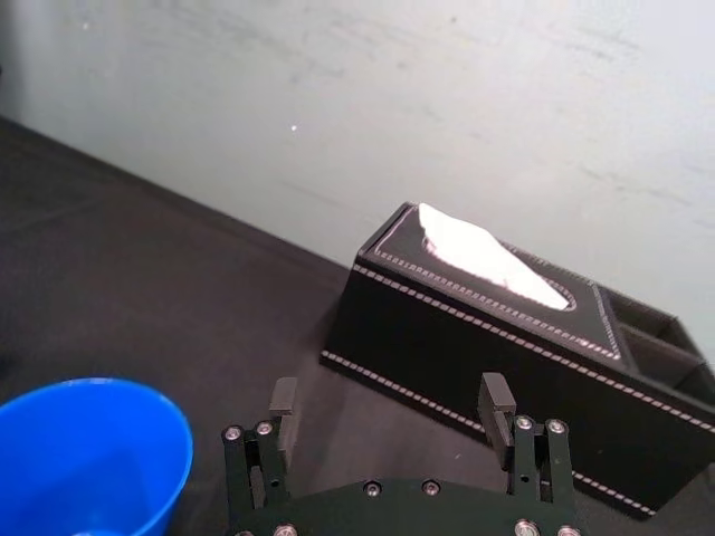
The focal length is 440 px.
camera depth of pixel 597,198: 58.2 cm.
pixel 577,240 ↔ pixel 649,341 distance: 32.6 cm.
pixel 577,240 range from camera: 61.2 cm.
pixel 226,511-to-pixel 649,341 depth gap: 10.3 cm.
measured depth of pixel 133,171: 81.9 cm.
